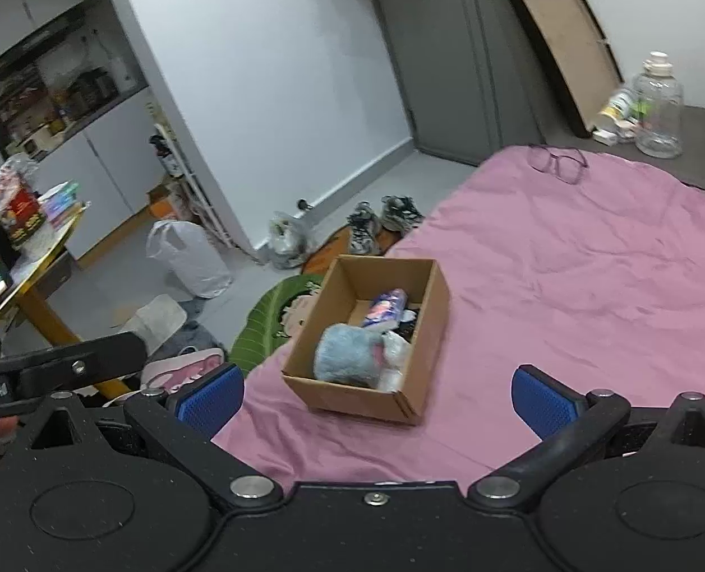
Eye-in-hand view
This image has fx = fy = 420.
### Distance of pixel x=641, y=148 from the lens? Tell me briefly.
0.743 m, roughly.

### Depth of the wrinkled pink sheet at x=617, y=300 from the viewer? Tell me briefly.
Estimated at 0.496 m.

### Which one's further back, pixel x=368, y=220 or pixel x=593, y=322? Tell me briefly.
Pixel x=368, y=220 is the farther one.

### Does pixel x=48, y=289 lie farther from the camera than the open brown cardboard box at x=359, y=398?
Yes

